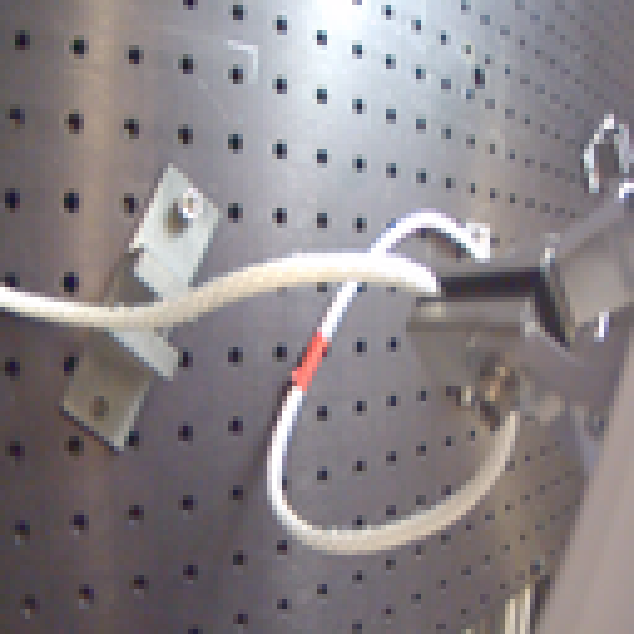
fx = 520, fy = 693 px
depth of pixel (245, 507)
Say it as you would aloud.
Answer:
Twenty-four centimetres.
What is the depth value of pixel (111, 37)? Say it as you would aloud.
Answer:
Nineteen centimetres.
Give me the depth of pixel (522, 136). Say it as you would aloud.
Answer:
Thirty-seven centimetres.
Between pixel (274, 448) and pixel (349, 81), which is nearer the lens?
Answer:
Pixel (274, 448).
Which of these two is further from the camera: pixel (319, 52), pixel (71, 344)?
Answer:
Pixel (319, 52).
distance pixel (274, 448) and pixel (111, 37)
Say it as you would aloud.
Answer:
Fifteen centimetres.
